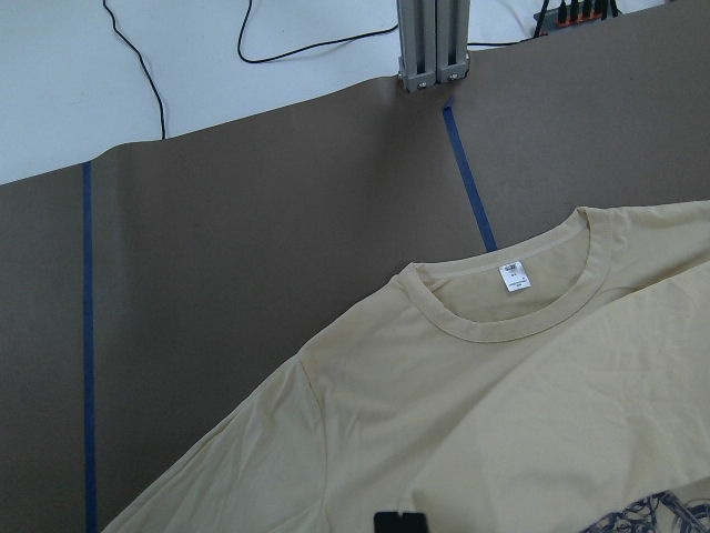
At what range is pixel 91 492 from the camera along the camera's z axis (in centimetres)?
44.6

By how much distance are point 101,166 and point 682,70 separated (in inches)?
24.33

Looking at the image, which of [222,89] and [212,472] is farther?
[222,89]

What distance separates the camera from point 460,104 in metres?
0.532

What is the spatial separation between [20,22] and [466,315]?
2.833 feet

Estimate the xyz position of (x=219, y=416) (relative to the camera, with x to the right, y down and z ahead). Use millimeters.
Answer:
(-121, 135, 454)

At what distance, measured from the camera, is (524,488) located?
35.9 centimetres

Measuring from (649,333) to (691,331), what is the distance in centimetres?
3.0

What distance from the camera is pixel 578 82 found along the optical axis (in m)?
0.521

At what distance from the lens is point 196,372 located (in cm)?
47.1

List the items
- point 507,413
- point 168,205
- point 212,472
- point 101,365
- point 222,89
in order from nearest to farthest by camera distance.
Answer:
point 507,413, point 212,472, point 101,365, point 168,205, point 222,89

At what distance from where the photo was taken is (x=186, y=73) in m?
0.737

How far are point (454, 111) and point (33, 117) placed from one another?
617 millimetres

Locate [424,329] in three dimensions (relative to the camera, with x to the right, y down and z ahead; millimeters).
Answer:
(60, 57, 455)

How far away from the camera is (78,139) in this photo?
0.722 metres

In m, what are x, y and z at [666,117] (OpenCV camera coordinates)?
(0.299, -0.143, 0.494)

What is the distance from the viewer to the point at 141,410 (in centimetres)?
46.6

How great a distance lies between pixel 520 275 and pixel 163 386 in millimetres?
340

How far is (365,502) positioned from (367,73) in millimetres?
530

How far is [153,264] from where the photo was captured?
20.37 inches

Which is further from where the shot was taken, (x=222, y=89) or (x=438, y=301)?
(x=222, y=89)

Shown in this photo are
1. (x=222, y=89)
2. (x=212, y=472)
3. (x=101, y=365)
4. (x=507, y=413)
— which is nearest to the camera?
(x=507, y=413)

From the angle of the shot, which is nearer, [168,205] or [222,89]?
[168,205]
